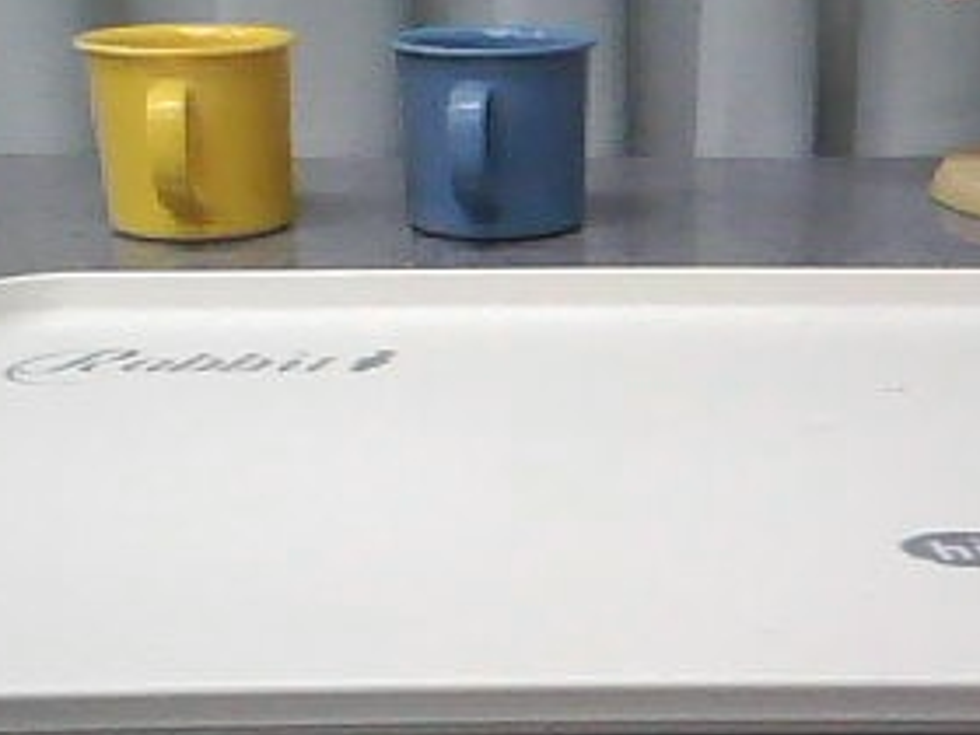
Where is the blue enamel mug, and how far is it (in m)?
(498, 124), 0.597 m
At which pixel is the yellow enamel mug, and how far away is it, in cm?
(197, 120), 59.1 cm
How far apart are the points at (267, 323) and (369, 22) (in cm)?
31.5
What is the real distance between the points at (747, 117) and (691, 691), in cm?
55.2
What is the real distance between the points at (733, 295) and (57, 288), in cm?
19.8
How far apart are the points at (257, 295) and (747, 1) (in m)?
0.34
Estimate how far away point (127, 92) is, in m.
0.59
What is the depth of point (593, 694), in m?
0.27
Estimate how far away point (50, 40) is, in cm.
76.3
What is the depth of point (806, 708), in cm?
26.7
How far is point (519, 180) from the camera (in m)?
0.61
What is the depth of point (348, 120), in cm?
77.1
